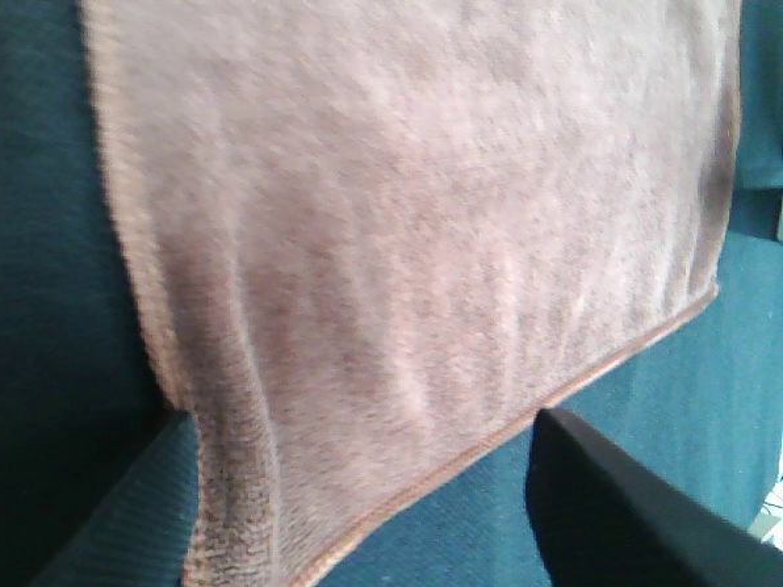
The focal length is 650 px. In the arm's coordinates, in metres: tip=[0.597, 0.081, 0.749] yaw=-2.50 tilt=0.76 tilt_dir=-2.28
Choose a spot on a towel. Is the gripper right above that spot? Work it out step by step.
Towel: at (402, 237)
Where the gripper would land: (277, 415)
Offset right in the image ≈ 0.041 m
Offset up in the image ≈ 0.035 m
Image right, in the arm's axes = (cos(yaw), sin(yaw)) = (cos(-2.50), sin(-2.50)) = (-0.801, -0.598)
Image up, in the arm's axes = (-sin(yaw), cos(yaw)) = (0.598, -0.801)
Move = offset right · image right + offset up · image up = 0.041 · (-0.801, -0.598) + 0.035 · (0.598, -0.801) = (-0.012, -0.053) m
Target = tip + move = (0.597, 0.081) + (-0.012, -0.053) = (0.585, 0.028) m
Length of the move = √((-0.012)² + (-0.053)²) = 0.054 m
Lined up (within 0.02 m)? 0.054 ≥ 0.02, so no
